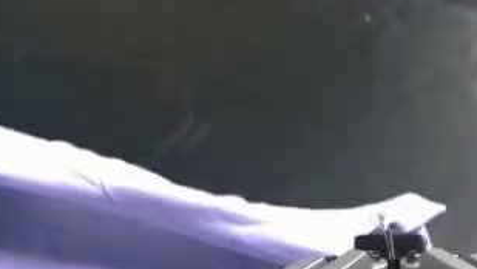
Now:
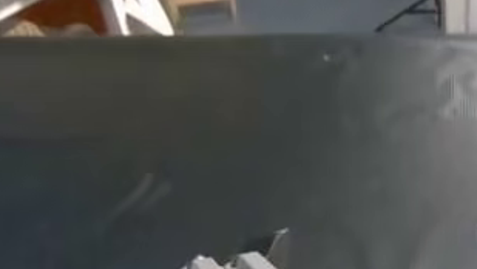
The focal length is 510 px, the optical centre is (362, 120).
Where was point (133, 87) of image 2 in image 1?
[181, 27]
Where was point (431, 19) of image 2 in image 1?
out of view
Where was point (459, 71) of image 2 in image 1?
out of view
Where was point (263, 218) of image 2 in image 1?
[292, 171]
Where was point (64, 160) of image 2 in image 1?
[115, 91]
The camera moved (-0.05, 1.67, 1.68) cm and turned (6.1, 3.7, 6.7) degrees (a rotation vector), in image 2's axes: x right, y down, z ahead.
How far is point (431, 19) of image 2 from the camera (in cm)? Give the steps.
Same point in image 1: out of view, so can't triangulate
Depth by eye ~ 251.9 cm
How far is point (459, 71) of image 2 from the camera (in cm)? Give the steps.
Same point in image 1: out of view, so can't triangulate
Depth by eye ~ 47.6 cm
